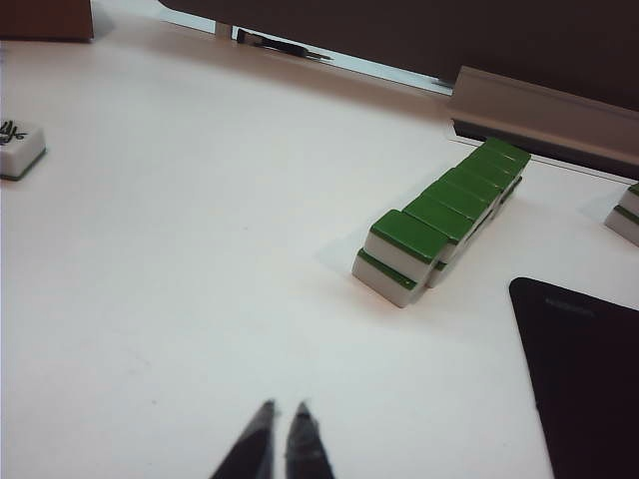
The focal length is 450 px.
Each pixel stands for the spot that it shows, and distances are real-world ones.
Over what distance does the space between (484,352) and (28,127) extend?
344 millimetres

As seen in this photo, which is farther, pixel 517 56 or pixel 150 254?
pixel 517 56

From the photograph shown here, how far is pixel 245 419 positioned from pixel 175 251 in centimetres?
12.2

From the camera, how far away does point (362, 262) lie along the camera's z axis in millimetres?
296

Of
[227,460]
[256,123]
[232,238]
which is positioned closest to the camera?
[227,460]

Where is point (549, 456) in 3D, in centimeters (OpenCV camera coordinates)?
(11.4, 11.1, 23.3)

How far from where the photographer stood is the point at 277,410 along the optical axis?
22.0cm

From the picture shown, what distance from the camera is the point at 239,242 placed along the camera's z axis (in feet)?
1.01

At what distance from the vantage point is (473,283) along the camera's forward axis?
1.087 feet

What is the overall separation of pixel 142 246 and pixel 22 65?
288mm

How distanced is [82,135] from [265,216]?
6.54 inches

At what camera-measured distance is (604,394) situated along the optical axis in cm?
27.2

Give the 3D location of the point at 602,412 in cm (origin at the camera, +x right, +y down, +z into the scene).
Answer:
(15.7, 9.8, 26.0)

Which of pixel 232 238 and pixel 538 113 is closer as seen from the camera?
pixel 232 238

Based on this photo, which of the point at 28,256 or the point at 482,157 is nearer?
the point at 28,256

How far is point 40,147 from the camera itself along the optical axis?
32.7 centimetres

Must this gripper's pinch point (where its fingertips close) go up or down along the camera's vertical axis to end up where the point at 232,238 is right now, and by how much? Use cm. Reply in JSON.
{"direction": "up", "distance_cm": 4.0}

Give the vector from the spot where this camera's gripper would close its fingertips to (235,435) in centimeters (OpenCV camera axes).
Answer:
(-3.3, 5.0, 11.1)

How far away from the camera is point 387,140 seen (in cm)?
49.1

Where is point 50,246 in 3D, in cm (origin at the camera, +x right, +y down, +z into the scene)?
(-16.3, 0.4, 26.7)

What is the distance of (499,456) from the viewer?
22.9cm

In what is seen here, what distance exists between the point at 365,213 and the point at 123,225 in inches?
7.13

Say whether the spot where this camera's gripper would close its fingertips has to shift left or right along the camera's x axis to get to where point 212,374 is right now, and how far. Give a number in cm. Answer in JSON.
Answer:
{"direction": "left", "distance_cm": 4.9}

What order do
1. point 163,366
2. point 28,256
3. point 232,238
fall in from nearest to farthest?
1. point 163,366
2. point 28,256
3. point 232,238

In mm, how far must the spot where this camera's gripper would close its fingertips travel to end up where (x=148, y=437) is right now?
132

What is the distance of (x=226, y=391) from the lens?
0.22 m

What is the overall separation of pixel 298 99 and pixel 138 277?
1.067ft
